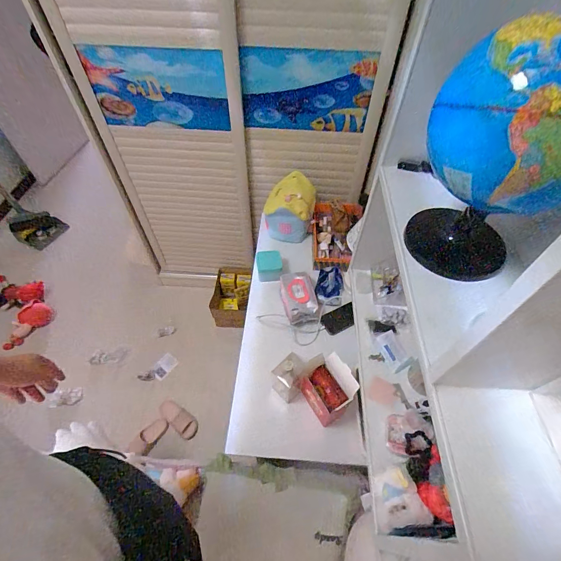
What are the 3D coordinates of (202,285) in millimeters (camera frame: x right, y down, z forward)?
(-611, 37, 2473)

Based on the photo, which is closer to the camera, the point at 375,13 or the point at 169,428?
the point at 375,13

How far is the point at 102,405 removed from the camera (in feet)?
6.359

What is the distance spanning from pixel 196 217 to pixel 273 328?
1121mm

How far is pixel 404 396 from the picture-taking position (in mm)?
699

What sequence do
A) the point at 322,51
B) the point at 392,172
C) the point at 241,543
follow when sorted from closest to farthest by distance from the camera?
the point at 392,172, the point at 241,543, the point at 322,51

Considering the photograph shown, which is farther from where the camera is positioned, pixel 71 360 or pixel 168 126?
pixel 71 360

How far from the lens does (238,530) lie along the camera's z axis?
0.939 metres

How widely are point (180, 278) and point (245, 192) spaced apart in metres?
1.025

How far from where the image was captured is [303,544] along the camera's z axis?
0.899 metres

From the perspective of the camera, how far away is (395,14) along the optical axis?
109.3 cm

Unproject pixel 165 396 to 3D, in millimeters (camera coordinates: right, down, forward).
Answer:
(-730, 737, 2010)

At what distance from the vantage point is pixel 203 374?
6.893ft

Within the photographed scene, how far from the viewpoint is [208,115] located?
56.37 inches

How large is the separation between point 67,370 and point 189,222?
126.4cm

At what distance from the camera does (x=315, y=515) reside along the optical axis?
946mm

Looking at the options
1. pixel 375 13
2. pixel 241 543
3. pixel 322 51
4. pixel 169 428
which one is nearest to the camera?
pixel 241 543

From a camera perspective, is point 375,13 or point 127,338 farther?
point 127,338

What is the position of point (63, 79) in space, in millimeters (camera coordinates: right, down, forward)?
(-985, -910, 1431)

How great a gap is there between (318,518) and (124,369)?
1659 mm

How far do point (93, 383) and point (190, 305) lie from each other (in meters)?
0.797

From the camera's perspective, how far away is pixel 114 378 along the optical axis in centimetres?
207.4

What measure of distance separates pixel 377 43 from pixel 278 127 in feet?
1.651
